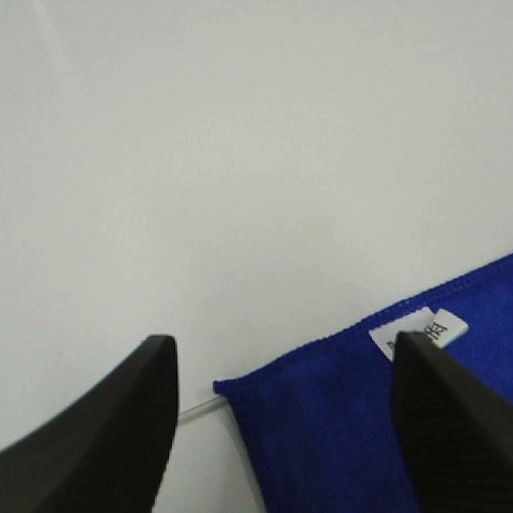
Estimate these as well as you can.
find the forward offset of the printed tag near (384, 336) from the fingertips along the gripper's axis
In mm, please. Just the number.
72

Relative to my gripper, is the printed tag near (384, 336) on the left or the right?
right

